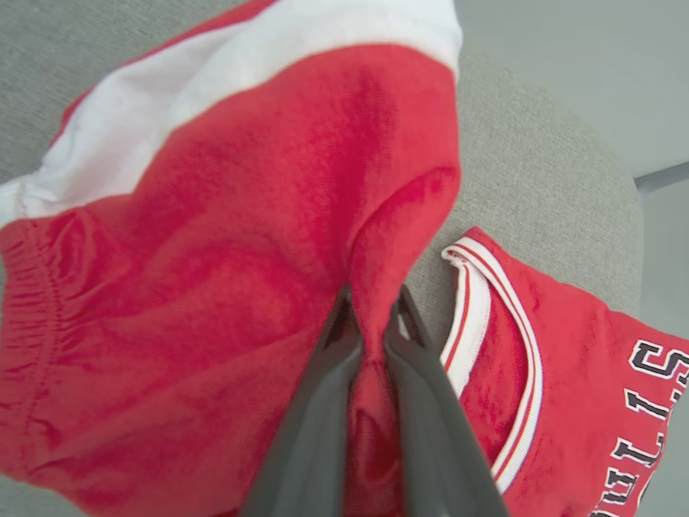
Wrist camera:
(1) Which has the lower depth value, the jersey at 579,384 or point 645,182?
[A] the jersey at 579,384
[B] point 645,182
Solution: [A] the jersey at 579,384
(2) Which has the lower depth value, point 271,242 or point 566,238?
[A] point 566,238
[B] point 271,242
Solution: [B] point 271,242
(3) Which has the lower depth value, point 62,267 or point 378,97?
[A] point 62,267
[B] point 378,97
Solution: [B] point 378,97
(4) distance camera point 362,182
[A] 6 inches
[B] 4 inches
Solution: [B] 4 inches
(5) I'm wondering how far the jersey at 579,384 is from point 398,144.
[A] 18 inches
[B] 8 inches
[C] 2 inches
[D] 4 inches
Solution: [B] 8 inches
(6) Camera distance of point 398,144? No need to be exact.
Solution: 3 inches
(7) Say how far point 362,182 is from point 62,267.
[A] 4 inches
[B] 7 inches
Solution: [A] 4 inches
